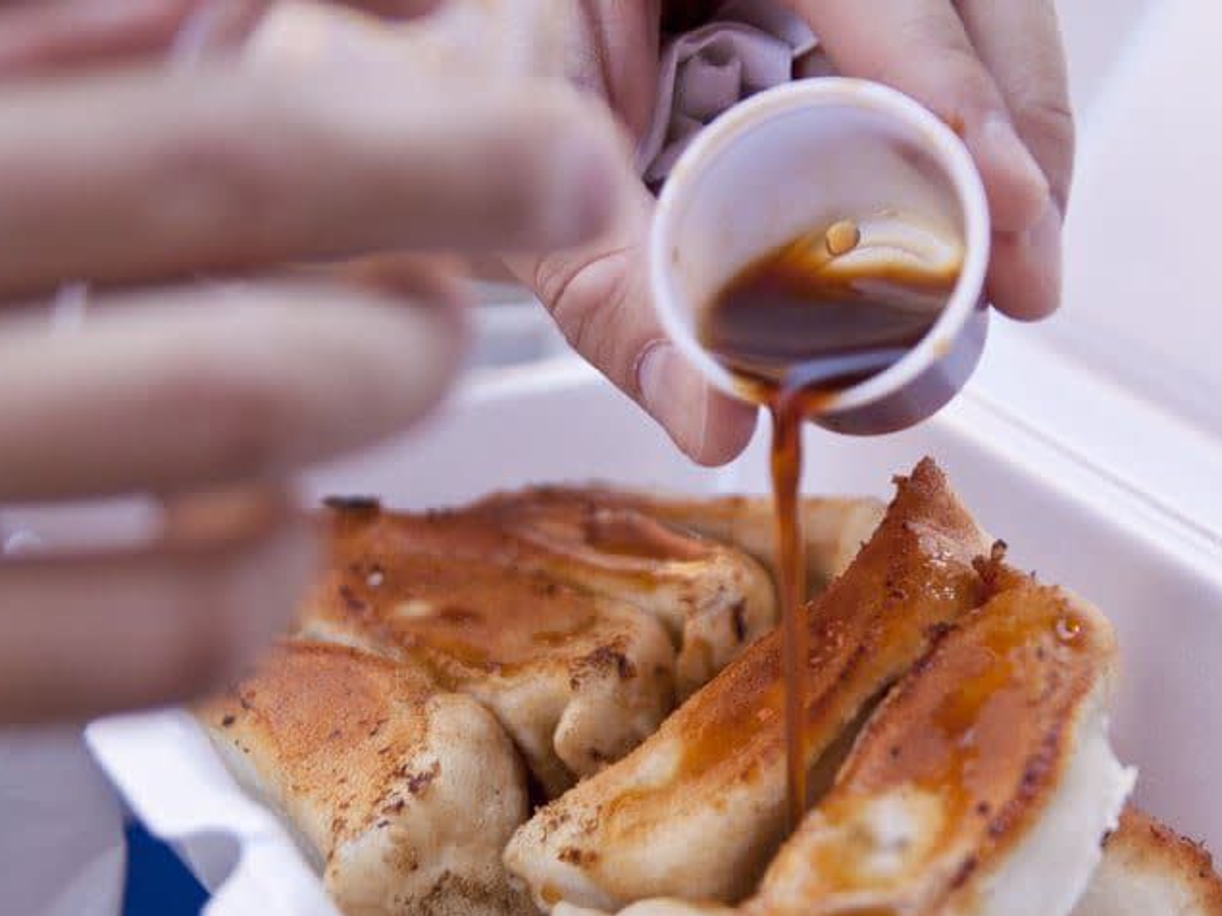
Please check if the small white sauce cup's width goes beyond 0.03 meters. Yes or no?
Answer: Yes
